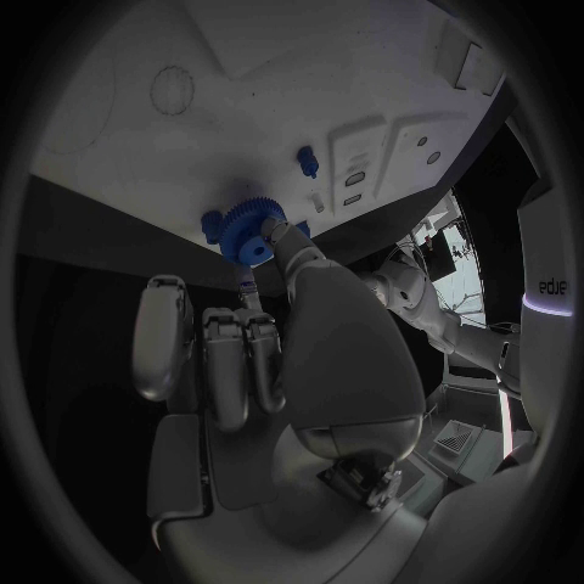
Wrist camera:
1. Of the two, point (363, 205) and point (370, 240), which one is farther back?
point (370, 240)
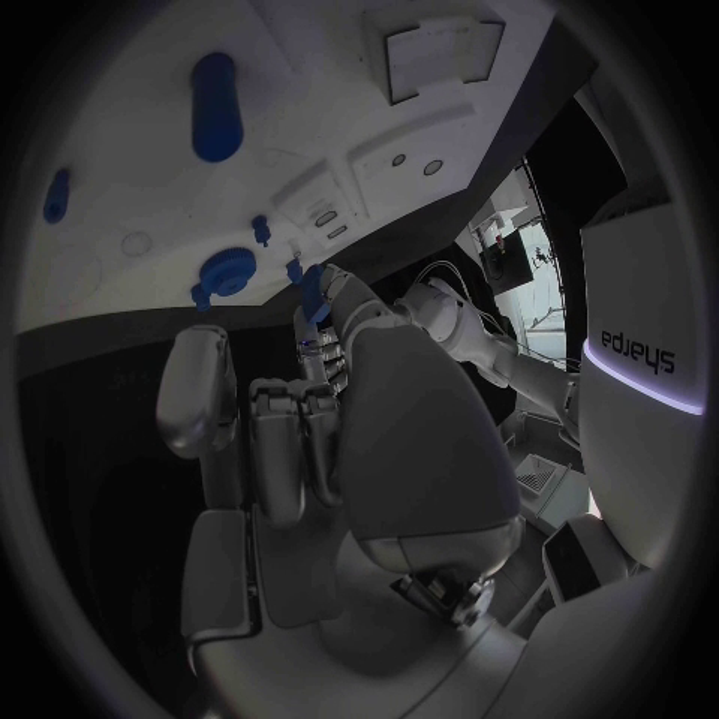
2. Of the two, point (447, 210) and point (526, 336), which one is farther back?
point (526, 336)
